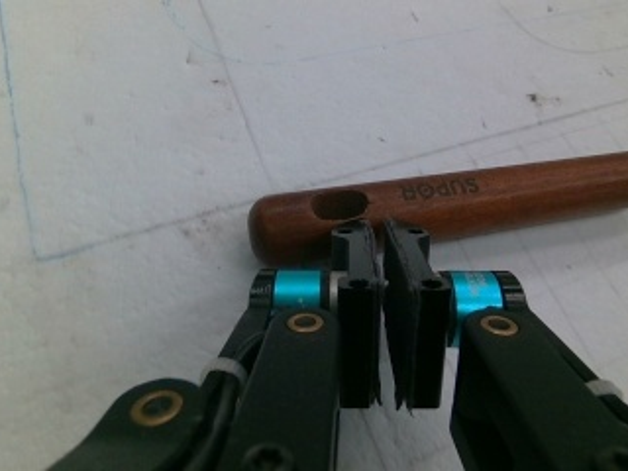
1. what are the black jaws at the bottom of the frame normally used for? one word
Gripping
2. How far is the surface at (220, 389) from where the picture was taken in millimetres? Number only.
62
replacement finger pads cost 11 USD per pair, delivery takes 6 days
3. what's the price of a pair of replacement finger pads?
A pair of replacement finger pads costs 11 USD.
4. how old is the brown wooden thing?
Can't tell its age from the photo.
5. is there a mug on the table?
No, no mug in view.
